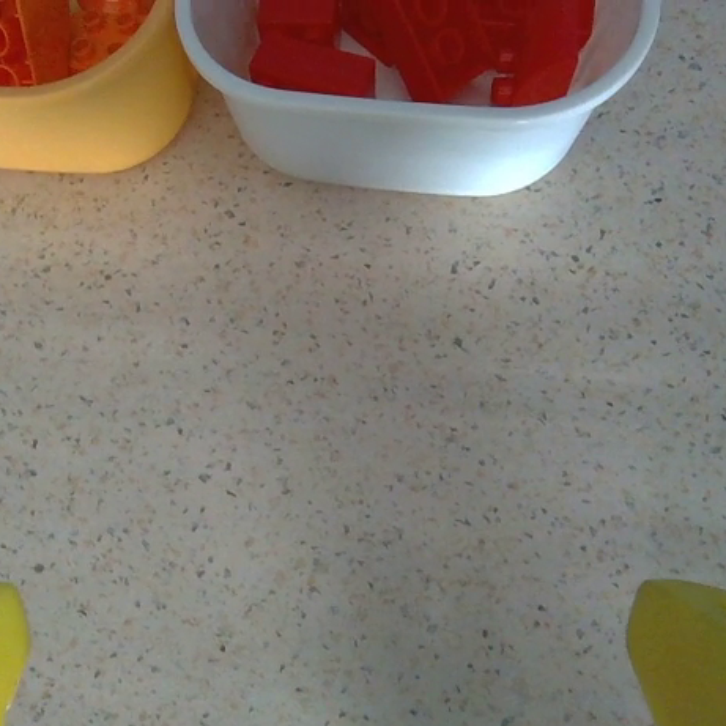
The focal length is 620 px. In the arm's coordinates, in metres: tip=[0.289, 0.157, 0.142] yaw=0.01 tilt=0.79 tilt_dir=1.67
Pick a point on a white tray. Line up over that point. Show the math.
White tray: pixel (416, 140)
Spot straight below the gripper: (358, 600)
Error right in the image ~ 0.025 m
Error up in the image ~ 0.149 m
Image right, in the arm's axes = (cos(yaw), sin(yaw)) = (cos(0.01), sin(0.01)) = (1.000, 0.010)
Image up, in the arm's axes = (-sin(yaw), cos(yaw)) = (-0.010, 1.000)
Move = error right * image right + error up * image up = 0.025 * (1.000, 0.010) + 0.149 * (-0.010, 1.000) = (0.024, 0.149) m
Target = tip + move = (0.289, 0.157) + (0.024, 0.149) = (0.313, 0.306) m
Length of the move = sqrt(0.024**2 + 0.149**2) = 0.151 m
Already lined up (within 0.02 m)? 0.151 >= 0.02, so no
